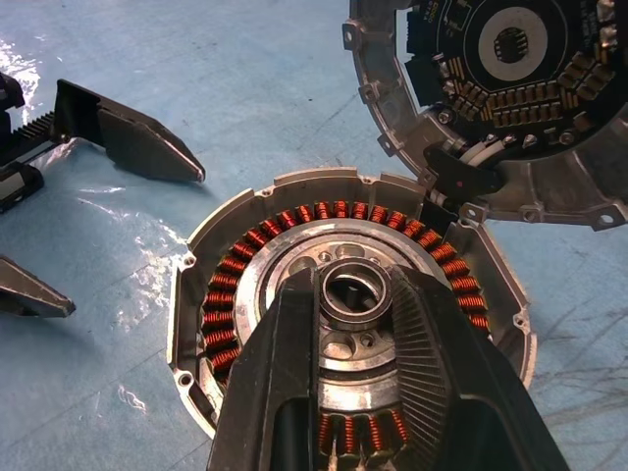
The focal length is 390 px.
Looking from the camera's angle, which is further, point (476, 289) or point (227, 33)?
point (227, 33)

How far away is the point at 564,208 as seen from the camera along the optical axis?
9.8cm

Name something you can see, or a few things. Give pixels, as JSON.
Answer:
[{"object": "small silver ring", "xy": [350, 287]}]

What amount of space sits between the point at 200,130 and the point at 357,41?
11.9 cm

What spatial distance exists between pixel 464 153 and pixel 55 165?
0.182 metres

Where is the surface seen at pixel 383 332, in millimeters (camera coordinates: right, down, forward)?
(18, 24, 97)

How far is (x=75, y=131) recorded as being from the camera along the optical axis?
0.181 m

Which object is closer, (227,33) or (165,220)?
(165,220)

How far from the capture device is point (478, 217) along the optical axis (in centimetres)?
11.6

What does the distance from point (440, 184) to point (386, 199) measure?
0.021m

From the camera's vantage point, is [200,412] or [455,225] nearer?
[200,412]

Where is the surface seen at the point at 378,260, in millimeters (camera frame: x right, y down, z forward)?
(21, 7, 116)

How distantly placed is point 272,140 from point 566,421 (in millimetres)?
166

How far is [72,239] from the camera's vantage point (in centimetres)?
16.1

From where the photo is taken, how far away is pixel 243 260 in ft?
0.390

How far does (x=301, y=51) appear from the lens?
0.854 ft

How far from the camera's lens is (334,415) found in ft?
0.291

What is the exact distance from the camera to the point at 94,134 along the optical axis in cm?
17.7
